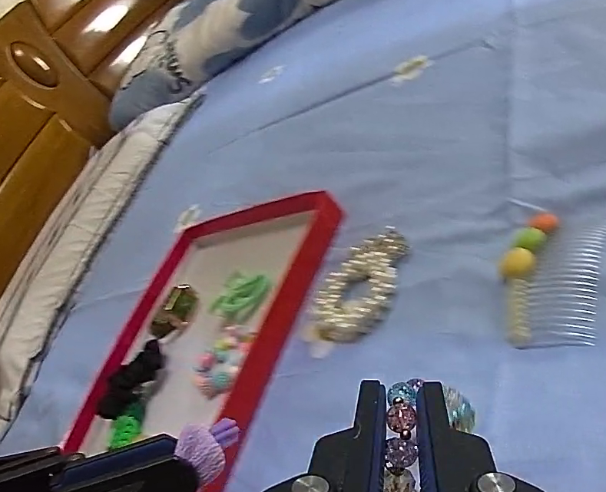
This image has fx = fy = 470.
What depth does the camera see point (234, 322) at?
~37.9 cm.
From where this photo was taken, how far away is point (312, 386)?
~27.9 cm.
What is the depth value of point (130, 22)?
~133.7 cm.
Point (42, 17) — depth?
~113.5 cm.
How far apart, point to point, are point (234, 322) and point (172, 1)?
~146.4 cm.
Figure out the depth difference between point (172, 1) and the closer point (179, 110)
~50.6 cm.
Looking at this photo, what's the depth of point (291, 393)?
~28.6 cm.
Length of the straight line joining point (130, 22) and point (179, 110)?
~66.4 cm.
